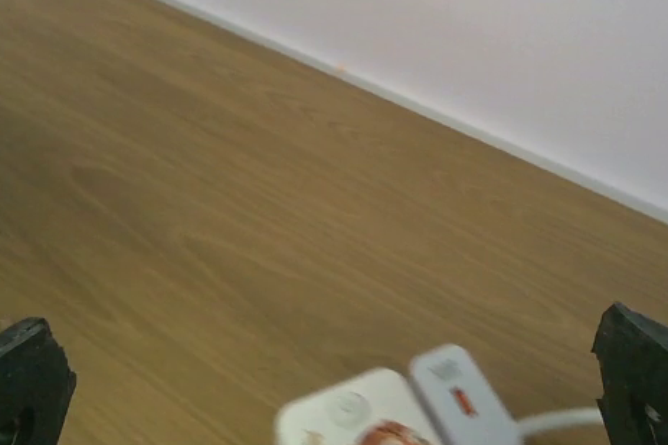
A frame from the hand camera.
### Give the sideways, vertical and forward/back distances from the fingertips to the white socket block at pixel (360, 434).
1.2 centimetres right, 11.9 centimetres down and 7.4 centimetres forward.

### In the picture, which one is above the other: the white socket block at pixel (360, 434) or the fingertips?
The fingertips.

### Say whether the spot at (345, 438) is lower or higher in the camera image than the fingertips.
Lower.

